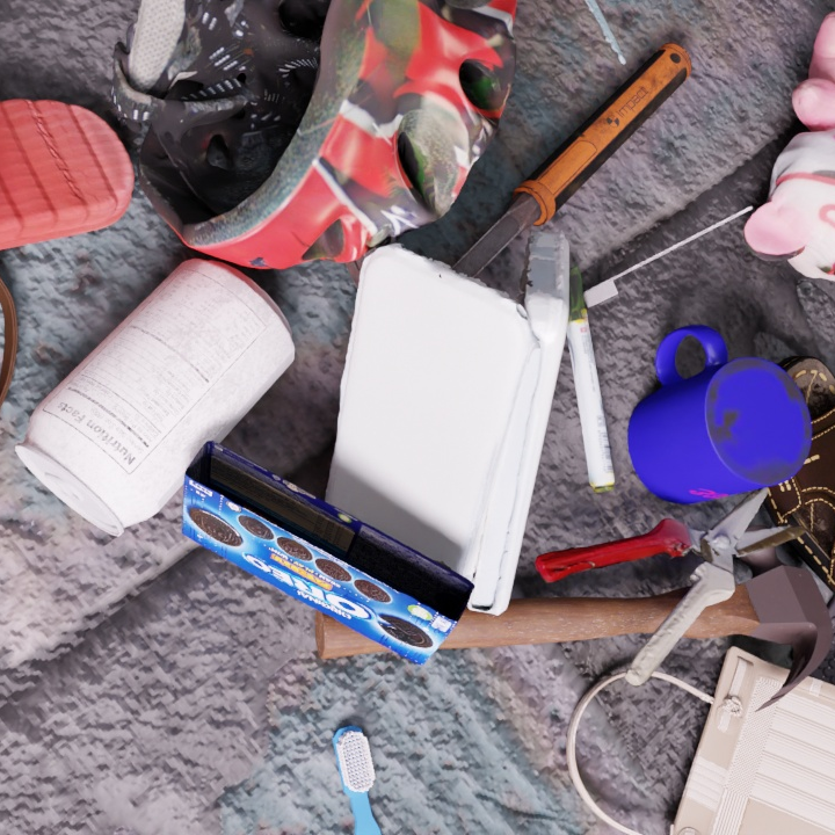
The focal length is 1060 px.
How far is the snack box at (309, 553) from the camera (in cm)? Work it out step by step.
Opposite edges: (184, 480), (455, 625)
True size across the line of sight ≈ 15.7 cm
Size in pixels = √((455 − 184)² + (625 − 480)²) = 307 px
Distance = focal length × true size / size in pixels = 1060 × 15.7 / 307 = 54.2 cm
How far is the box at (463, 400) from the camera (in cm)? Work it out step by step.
Opposite edges: (537, 232), (474, 611)
True size across the line of sight ≈ 19.8 cm
Size in pixels = √((537 − 474)² + (611 − 232)²) = 384 px
Distance = focal length × true size / size in pixels = 1060 × 19.8 / 384 = 54.7 cm
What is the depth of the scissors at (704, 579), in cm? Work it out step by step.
Opposite edges: (627, 683), (803, 529)
True size across the line of sight ≈ 14.1 cm
Size in pixels = √((803 − 627)² + (683 − 529)²) = 234 px
Distance = focal length × true size / size in pixels = 1060 × 14.1 / 234 = 63.9 cm
